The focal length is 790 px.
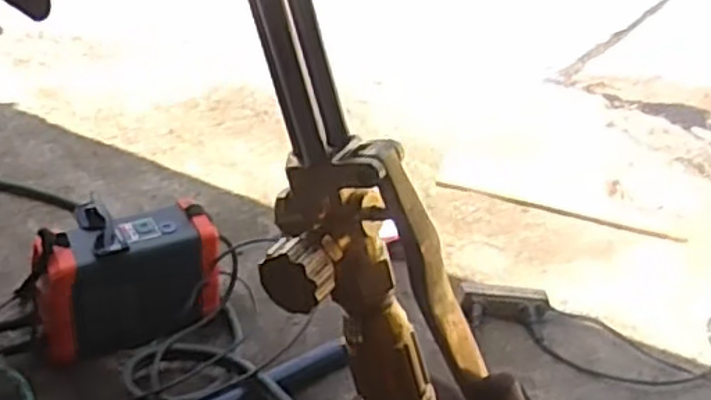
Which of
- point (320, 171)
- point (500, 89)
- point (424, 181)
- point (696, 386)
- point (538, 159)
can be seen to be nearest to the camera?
point (320, 171)

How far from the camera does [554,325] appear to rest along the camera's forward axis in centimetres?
119.3

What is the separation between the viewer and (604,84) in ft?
7.870

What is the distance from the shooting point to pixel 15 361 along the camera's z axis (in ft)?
3.251

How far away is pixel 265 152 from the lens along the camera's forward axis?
164.8cm

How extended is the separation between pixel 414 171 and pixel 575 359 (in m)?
0.610

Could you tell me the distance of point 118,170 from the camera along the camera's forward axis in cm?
142.6

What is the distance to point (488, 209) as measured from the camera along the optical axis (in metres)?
1.550

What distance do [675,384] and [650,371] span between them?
0.113 ft

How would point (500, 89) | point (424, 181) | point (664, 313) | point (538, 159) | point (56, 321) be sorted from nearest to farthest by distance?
point (56, 321)
point (664, 313)
point (424, 181)
point (538, 159)
point (500, 89)

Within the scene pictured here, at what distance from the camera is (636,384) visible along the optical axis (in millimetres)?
1113

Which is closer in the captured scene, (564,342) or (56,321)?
(56,321)

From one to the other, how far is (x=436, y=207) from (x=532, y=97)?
820mm

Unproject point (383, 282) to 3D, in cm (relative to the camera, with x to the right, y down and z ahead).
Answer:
(0.9, 2.7, 26.6)

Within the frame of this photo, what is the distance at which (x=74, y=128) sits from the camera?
60.69 inches

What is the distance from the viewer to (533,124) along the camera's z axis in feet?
6.571

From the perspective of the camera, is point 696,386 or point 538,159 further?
point 538,159

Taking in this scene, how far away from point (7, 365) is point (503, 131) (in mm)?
1285

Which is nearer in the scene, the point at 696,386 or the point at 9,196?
the point at 696,386

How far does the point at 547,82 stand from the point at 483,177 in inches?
29.05

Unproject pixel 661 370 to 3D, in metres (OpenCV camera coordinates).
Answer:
(0.409, 0.229, 1.156)

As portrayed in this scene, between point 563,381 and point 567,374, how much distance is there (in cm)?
2.0

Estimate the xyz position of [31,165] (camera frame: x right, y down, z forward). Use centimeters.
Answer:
(-61.4, -6.4, 142.5)
